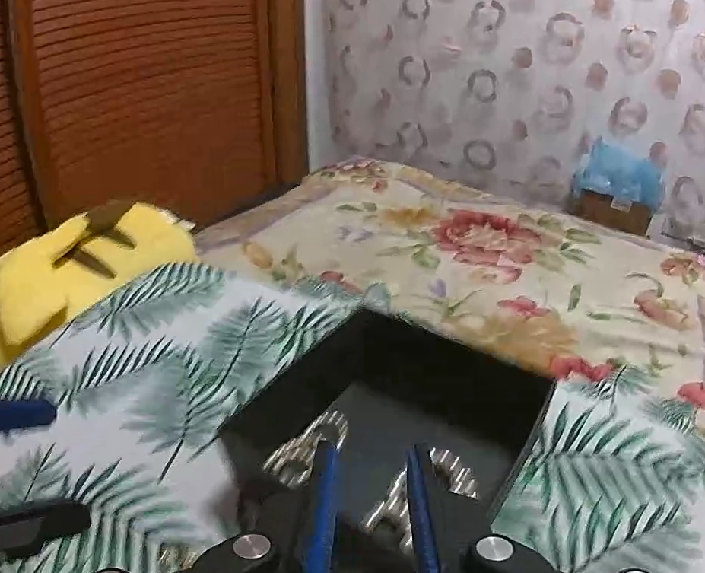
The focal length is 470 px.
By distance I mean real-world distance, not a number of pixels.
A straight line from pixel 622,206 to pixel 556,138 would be 1.4 ft long.
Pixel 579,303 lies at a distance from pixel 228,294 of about 2.5 ft.
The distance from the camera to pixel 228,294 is 1.4 ft.
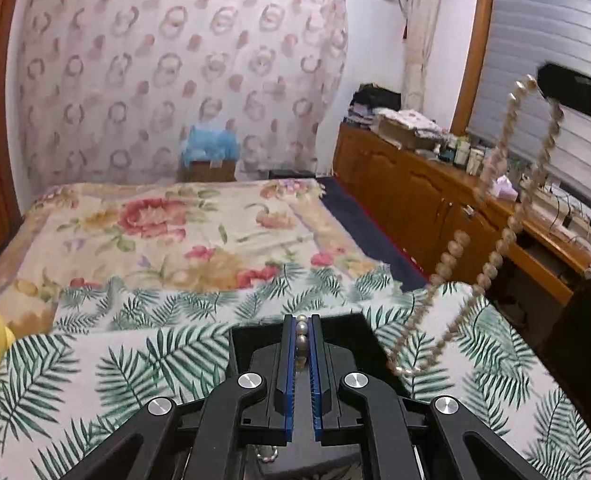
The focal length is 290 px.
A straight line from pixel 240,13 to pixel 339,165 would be 4.5 ft long.
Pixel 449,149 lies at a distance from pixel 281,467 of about 6.3 ft.
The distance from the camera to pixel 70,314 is 1.7 ft.
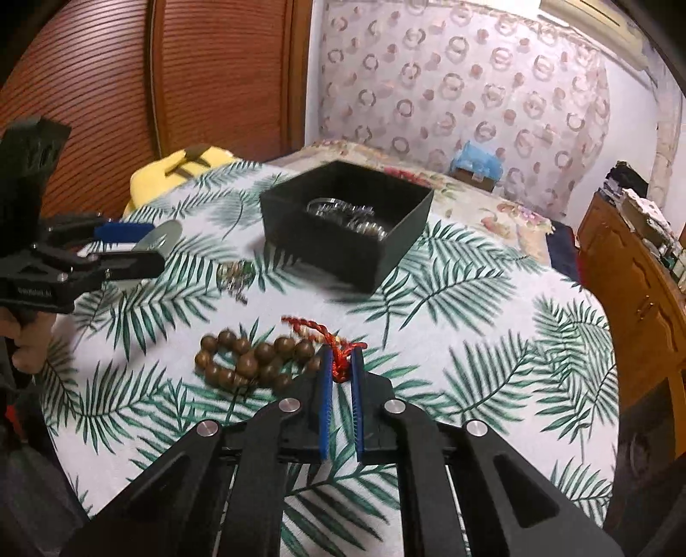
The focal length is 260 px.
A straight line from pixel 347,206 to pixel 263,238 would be 0.3 ft long.
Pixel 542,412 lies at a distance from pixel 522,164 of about 6.7 ft.
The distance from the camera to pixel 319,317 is 0.7 ft.
